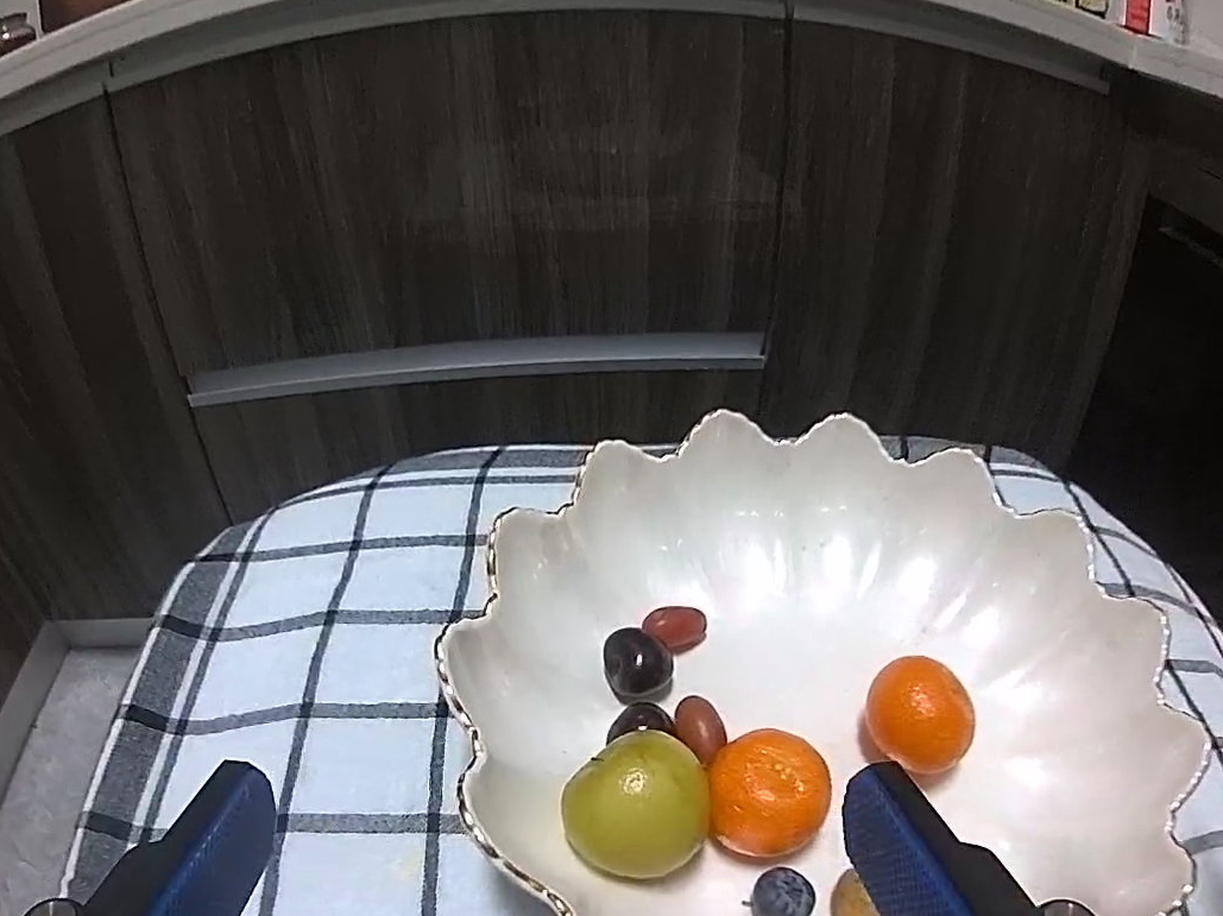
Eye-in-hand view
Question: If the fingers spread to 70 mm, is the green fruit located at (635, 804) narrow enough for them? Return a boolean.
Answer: True

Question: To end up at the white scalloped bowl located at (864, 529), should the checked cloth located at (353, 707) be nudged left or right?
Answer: Right

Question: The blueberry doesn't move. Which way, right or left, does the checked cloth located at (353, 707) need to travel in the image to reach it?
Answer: Right

